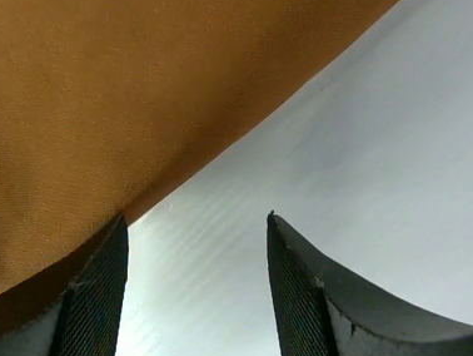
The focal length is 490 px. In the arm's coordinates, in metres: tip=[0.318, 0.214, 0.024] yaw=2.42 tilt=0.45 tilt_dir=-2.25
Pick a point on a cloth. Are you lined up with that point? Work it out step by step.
Cloth: at (53, 29)
Where the gripper would land: (195, 188)
Gap right in the image: about -0.040 m
Gap up in the image: about 0.053 m
Image right, in the arm's axes = (cos(yaw), sin(yaw)) = (cos(2.42), sin(2.42)) = (-0.751, 0.661)
Image up, in the arm's axes = (-sin(yaw), cos(yaw)) = (-0.661, -0.751)
Move = gap right * image right + gap up * image up = -0.040 * (-0.751, 0.661) + 0.053 * (-0.661, -0.751) = (-0.005, -0.066) m
Target = tip + move = (0.318, 0.214) + (-0.005, -0.066) = (0.313, 0.148) m
Distance to move = sqrt((-0.005)^2 + (-0.066)^2) = 0.066 m
Lined up (within 0.02 m)? 0.066 >= 0.02, so no
